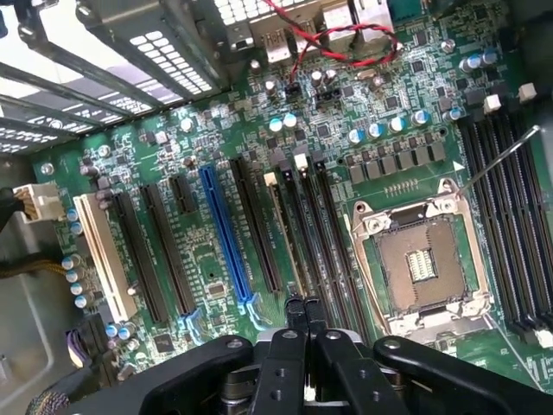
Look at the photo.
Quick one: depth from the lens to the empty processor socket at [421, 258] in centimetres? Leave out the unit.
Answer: 22.0
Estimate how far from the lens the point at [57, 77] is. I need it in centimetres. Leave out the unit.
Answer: 13.9
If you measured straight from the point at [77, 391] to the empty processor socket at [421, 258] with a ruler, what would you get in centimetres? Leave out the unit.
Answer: 21.0
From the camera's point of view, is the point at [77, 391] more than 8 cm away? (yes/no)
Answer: Yes.
